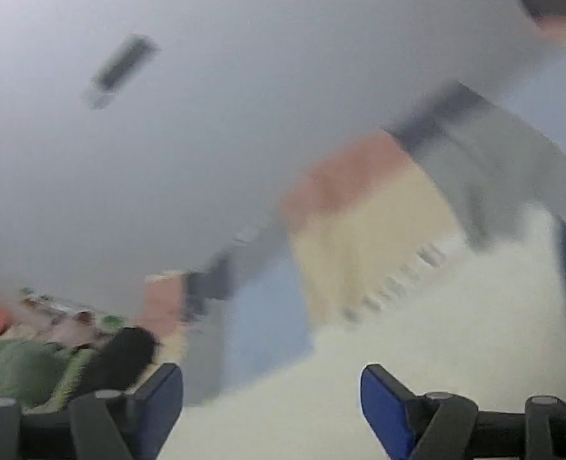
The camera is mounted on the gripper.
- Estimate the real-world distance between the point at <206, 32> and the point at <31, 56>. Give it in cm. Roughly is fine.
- I'd say 75 cm.
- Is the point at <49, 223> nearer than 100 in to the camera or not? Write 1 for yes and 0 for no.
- 1
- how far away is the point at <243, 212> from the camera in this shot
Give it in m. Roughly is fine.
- It's 2.03 m away.
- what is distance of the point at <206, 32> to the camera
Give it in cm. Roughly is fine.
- Maybe 170 cm.
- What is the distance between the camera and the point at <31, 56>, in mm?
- Maybe 1719 mm.
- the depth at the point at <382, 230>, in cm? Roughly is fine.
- Around 64 cm.
